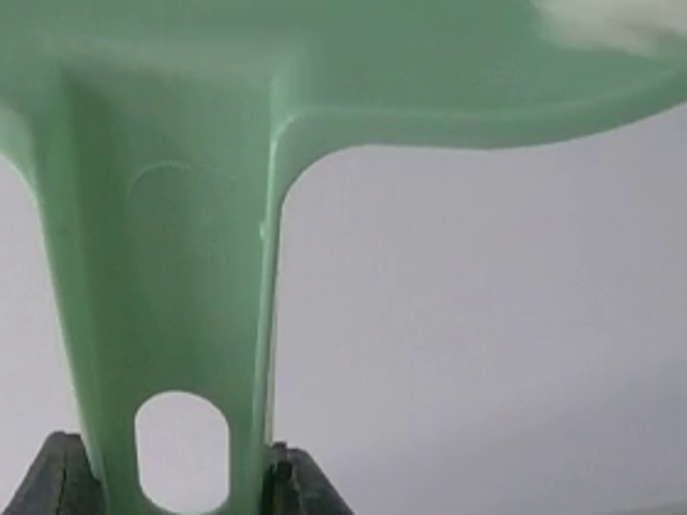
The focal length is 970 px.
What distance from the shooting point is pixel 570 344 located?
20.92 inches

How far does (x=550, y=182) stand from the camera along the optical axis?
43.9 centimetres

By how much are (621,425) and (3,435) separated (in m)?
0.371

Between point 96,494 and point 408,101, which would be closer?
point 408,101

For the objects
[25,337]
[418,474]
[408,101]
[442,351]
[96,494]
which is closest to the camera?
[408,101]

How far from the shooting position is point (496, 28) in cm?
9.5

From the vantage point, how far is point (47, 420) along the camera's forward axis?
53.8 cm

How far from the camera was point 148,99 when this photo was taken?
92 millimetres

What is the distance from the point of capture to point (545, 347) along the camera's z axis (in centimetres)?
53.1

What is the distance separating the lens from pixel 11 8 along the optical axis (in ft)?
0.309

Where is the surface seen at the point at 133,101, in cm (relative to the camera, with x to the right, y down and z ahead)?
(-2.0, -1.5, 9.3)

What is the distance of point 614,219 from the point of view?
1.517 ft

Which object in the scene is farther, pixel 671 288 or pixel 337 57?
pixel 671 288

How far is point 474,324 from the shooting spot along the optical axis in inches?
20.01

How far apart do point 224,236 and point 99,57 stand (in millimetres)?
21

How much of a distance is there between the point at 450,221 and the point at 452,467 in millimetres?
224

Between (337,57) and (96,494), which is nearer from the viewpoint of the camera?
(337,57)

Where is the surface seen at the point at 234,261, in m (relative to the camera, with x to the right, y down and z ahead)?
(-0.011, 0.000, 0.100)

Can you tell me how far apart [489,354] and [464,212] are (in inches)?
4.47

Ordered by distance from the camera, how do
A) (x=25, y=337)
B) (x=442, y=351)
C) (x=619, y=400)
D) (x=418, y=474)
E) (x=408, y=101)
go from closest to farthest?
(x=408, y=101) → (x=25, y=337) → (x=442, y=351) → (x=619, y=400) → (x=418, y=474)

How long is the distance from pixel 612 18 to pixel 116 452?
7.3 cm

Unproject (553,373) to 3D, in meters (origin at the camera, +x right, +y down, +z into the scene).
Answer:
(0.115, 0.066, 0.552)

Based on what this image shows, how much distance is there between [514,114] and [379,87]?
0.041ft
